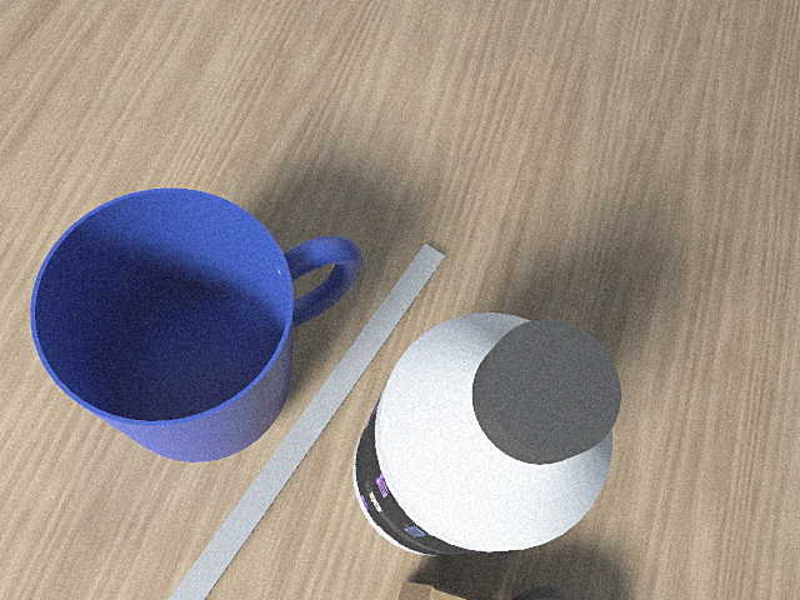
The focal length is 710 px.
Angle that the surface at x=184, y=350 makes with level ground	0°
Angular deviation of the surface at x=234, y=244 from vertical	1°
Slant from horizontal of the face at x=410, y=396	57°
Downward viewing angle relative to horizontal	68°
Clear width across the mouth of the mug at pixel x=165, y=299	7 centimeters
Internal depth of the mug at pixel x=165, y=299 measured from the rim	8 centimeters
